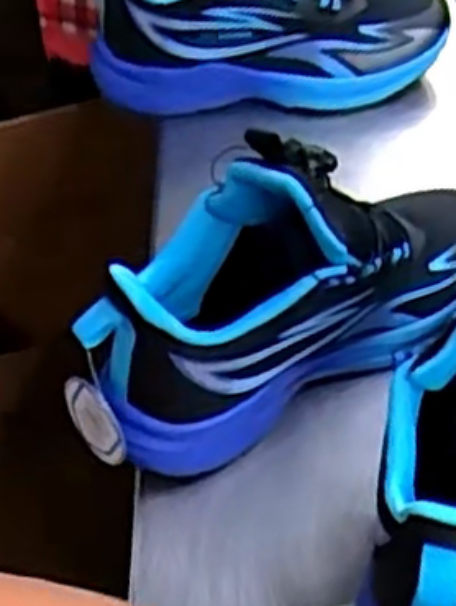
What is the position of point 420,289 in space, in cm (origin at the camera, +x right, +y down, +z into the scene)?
(10.7, -0.7, 58.2)

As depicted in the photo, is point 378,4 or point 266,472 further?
point 378,4

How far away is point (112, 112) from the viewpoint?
1.152m

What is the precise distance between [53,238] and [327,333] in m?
0.776

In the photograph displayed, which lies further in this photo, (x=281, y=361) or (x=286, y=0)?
(x=286, y=0)

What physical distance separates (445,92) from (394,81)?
59 millimetres

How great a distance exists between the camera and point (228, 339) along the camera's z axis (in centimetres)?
50.3

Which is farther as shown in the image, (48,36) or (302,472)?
(48,36)

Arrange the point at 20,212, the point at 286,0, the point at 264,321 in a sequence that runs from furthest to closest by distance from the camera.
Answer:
the point at 20,212 > the point at 286,0 > the point at 264,321

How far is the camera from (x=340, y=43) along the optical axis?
0.771 meters

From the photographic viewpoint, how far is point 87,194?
4.051 feet

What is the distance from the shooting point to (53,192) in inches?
48.43

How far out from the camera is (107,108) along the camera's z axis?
114.8 centimetres

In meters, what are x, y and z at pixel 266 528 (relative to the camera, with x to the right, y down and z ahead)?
(0.020, 0.118, 0.545)

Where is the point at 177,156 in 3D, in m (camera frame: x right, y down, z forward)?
(-0.039, -0.112, 0.806)

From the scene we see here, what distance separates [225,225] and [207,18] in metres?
0.238

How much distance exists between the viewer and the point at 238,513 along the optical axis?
552 millimetres

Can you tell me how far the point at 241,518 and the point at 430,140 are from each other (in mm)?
407

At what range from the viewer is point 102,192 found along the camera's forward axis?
1241 millimetres

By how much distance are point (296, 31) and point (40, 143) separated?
0.484 m

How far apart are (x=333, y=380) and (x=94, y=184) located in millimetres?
689

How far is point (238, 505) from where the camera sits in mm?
554

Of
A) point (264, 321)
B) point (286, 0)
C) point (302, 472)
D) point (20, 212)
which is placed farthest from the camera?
point (20, 212)
